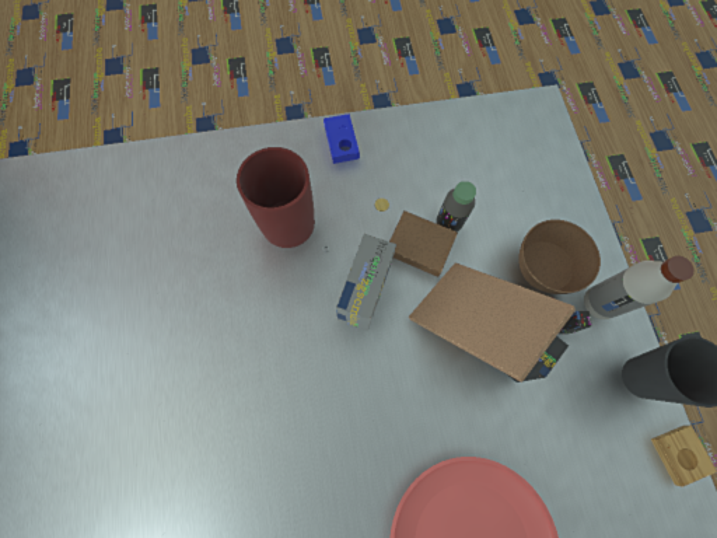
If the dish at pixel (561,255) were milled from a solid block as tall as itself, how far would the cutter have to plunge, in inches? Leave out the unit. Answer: 1.9
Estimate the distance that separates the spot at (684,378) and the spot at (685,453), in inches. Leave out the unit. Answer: 4.1
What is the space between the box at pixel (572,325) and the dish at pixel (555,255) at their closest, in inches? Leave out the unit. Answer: 1.1
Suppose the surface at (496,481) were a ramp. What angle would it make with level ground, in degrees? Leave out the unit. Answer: 20
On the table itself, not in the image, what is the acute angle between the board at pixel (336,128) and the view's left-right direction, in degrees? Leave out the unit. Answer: 77
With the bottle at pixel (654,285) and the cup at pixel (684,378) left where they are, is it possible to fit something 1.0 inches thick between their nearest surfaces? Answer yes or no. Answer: yes
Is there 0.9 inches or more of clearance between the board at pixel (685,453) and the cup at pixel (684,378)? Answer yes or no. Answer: yes
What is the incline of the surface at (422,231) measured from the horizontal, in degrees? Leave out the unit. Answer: 0
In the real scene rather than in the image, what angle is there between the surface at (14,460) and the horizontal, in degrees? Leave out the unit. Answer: 0
